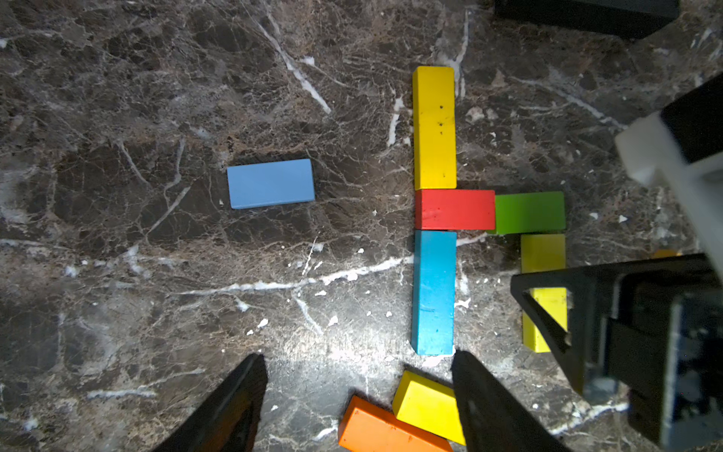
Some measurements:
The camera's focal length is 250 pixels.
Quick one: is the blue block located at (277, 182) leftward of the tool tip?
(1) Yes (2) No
1
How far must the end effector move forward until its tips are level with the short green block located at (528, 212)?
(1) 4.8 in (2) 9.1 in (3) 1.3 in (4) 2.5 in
1
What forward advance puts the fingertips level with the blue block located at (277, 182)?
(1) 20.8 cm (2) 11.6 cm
2
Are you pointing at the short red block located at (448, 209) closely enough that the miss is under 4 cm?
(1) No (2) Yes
1
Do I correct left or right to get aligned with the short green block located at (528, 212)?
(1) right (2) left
1
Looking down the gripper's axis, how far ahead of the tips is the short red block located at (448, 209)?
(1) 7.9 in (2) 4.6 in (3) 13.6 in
2
